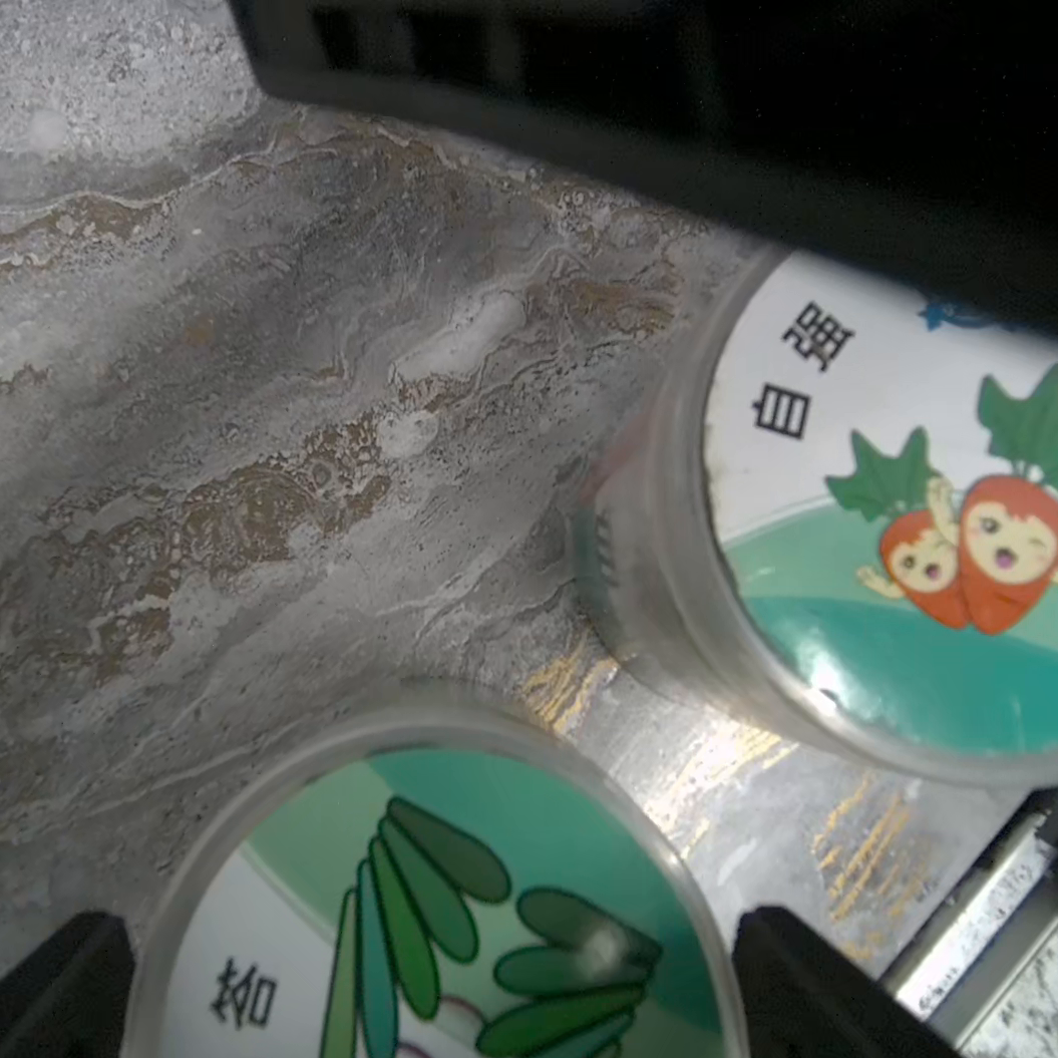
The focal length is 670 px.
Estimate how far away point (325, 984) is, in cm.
8.4
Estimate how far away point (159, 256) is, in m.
0.19
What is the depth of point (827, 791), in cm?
17.1
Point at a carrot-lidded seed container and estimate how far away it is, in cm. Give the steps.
Pixel: (439, 1013)
Endpoints: (145, 948), (725, 948)
Size in pixels = 725 - 145 = 580 px
Actual size ~ 7.4 cm
Distance from the camera = focal length * actual size / size in pixels = 670 * 7.4 / 580 = 8.5 cm
